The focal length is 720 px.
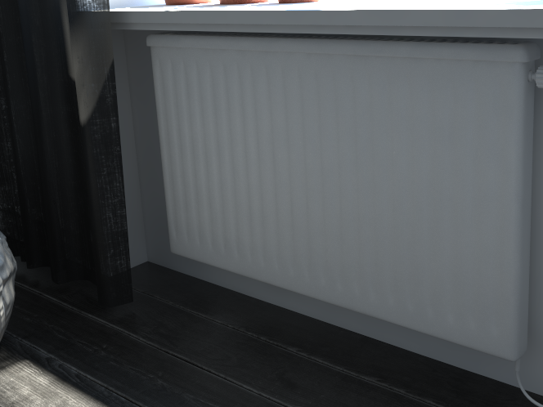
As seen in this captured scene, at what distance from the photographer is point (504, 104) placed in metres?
1.23

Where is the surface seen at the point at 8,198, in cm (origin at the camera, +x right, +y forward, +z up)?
(-79, 221, 2)

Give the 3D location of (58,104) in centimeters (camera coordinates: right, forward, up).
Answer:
(-56, 190, 26)

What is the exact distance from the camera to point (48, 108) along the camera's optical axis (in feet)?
6.24

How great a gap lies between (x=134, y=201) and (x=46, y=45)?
54 centimetres

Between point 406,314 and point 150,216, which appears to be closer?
point 406,314

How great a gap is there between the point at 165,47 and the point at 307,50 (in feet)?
1.52

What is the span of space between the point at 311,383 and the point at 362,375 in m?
0.11

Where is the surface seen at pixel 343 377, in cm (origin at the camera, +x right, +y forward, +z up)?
(15, 156, -37)

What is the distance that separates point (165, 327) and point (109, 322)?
154 millimetres

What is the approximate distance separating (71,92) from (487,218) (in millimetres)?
1114

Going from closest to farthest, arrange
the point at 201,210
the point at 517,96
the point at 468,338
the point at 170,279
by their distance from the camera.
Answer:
1. the point at 517,96
2. the point at 468,338
3. the point at 201,210
4. the point at 170,279

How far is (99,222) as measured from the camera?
72.8 inches

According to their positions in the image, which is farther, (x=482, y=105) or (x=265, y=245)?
(x=265, y=245)

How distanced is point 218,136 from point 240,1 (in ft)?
1.18

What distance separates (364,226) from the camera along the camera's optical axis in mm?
1513

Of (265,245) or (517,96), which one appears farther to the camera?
(265,245)

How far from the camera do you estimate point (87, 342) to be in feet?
5.86

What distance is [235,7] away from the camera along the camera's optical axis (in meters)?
1.63

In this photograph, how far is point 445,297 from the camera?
1425 mm

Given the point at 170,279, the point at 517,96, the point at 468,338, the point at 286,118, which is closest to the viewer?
the point at 517,96

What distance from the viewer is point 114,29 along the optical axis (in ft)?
5.99

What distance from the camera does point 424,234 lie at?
1416 millimetres
